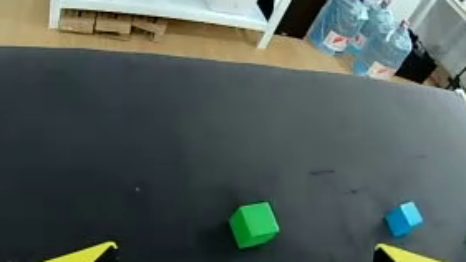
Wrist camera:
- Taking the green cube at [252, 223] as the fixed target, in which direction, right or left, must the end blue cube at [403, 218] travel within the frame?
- Left
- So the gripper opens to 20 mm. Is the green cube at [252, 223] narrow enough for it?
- Nope
